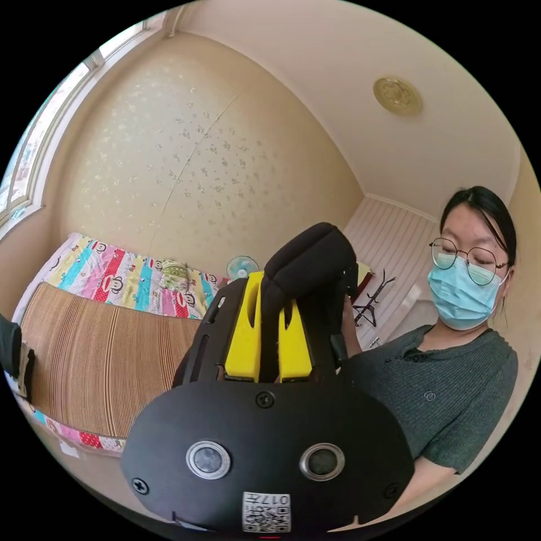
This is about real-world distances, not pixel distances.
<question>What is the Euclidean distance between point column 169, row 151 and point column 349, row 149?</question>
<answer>2.06 metres.</answer>
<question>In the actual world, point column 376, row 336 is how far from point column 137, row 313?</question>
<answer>2.70 metres.</answer>
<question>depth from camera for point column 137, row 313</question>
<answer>0.77 metres.</answer>
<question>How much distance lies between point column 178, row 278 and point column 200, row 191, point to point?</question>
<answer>0.82 metres.</answer>
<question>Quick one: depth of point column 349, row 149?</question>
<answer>1.53 metres.</answer>
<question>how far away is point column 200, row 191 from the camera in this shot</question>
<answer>1.25 metres.</answer>
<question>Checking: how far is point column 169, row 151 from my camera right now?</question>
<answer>0.90 metres.</answer>
